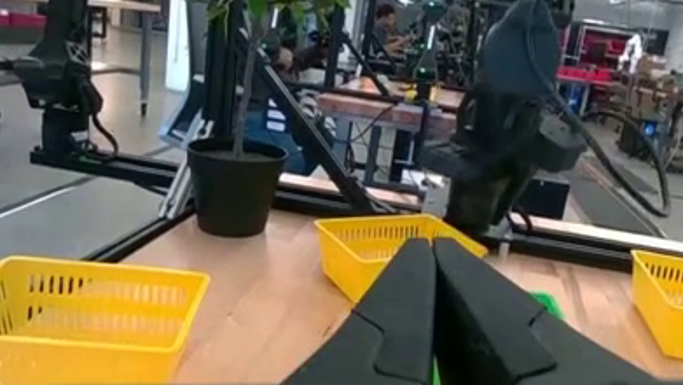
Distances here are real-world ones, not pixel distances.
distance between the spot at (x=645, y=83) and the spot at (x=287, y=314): 484.7 cm.
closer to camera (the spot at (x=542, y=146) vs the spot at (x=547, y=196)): The spot at (x=542, y=146).
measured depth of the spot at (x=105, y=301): 45.6 cm.
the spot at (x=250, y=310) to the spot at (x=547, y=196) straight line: 225.8 cm.
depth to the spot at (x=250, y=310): 52.6 cm.
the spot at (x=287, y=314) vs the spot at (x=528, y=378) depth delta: 46.6 cm.
